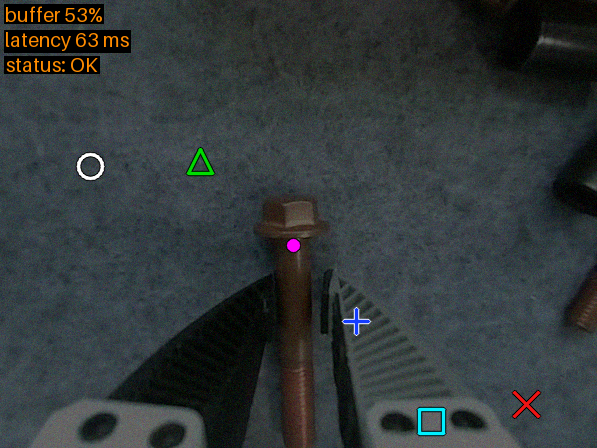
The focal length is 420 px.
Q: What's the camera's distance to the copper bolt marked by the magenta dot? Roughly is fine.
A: About 4 inches.
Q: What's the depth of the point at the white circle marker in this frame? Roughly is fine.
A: About 4 inches.
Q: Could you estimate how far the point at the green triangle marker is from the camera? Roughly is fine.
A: About 4 inches.
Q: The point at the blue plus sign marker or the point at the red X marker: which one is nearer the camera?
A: The point at the blue plus sign marker.
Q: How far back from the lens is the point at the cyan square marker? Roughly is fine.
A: About 3 inches.
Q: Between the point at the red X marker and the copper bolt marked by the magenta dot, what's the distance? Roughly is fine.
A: About 4 inches.
